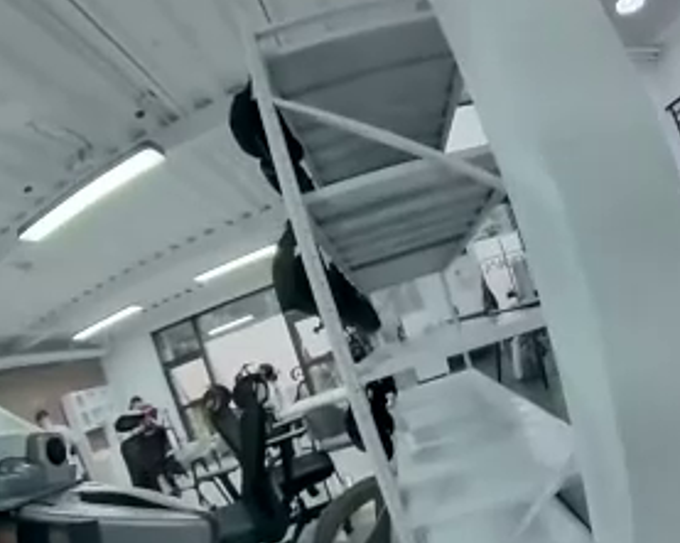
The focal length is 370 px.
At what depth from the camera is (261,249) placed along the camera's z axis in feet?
13.71

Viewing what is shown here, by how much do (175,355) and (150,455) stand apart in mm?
2122

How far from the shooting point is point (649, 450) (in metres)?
0.43

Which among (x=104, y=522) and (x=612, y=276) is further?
(x=612, y=276)

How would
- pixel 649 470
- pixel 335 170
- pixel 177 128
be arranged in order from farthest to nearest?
pixel 177 128 > pixel 335 170 > pixel 649 470

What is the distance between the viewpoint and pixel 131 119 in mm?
2261

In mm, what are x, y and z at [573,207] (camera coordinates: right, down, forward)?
(356, -118, 524)

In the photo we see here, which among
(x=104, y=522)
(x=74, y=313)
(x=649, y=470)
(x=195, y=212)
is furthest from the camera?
(x=74, y=313)

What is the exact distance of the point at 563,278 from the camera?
577mm

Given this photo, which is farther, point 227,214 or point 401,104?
point 227,214

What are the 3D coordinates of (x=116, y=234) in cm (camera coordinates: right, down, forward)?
(-212.2, -42.5, 350.0)

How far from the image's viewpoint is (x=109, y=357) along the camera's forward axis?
459.2 centimetres

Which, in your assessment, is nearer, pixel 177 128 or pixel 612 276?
pixel 612 276

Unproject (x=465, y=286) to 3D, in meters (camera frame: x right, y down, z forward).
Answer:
(1.563, 0.147, 4.551)

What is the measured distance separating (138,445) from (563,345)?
2790mm

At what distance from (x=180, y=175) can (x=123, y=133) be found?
2.381 ft

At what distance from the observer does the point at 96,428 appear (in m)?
4.16

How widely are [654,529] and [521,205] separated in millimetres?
676

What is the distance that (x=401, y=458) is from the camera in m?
1.22

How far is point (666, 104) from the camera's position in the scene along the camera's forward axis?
4.15m

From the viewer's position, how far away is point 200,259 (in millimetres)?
4249

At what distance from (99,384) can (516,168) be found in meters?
5.44

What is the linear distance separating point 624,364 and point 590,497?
373 mm
